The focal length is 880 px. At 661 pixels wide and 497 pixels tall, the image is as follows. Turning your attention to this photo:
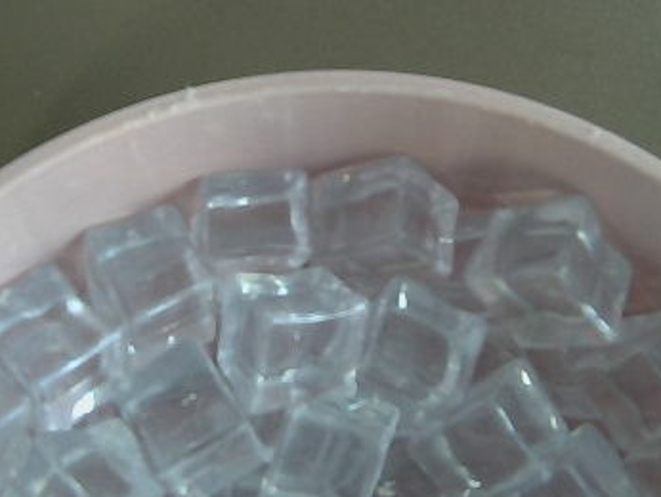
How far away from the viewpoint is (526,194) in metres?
0.168

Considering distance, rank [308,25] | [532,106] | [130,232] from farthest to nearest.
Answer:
[308,25]
[130,232]
[532,106]

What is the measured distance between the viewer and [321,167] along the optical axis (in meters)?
0.176

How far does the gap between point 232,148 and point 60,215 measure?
0.033 metres

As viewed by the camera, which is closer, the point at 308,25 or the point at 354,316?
the point at 354,316

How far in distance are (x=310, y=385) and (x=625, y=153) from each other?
77 millimetres

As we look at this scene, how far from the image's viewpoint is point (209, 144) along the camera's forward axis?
158 millimetres

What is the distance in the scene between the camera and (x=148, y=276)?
176mm

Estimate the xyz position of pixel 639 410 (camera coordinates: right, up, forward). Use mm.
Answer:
(60, -31, 173)

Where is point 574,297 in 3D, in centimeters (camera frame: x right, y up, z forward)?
(4.6, -0.9, 16.9)

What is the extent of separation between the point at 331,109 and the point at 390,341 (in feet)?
0.172

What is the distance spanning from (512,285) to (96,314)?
8.2cm

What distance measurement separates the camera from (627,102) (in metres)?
0.250

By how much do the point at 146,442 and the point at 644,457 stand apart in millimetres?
99

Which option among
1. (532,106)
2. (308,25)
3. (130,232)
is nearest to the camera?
(532,106)

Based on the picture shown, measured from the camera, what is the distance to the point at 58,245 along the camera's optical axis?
171 mm

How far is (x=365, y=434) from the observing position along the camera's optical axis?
7.13 inches

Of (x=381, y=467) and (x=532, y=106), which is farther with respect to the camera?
(x=381, y=467)

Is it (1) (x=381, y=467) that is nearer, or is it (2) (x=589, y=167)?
(2) (x=589, y=167)

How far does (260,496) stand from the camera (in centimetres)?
18.2

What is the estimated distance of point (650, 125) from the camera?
25.0cm

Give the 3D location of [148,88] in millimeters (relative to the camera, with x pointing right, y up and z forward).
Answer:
(-51, 44, 244)
